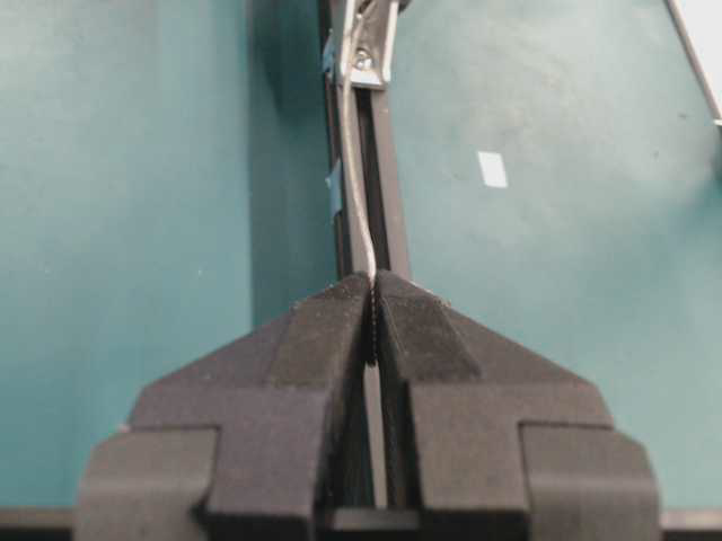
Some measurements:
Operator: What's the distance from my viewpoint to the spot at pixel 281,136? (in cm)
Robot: Close to 29 centimeters.
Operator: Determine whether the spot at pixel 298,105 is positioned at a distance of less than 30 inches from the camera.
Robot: yes
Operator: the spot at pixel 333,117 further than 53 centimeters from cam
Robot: no
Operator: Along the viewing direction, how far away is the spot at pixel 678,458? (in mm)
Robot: Maybe 267 millimeters.
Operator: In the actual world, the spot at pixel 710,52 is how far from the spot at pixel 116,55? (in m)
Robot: Just about 0.30 meters.
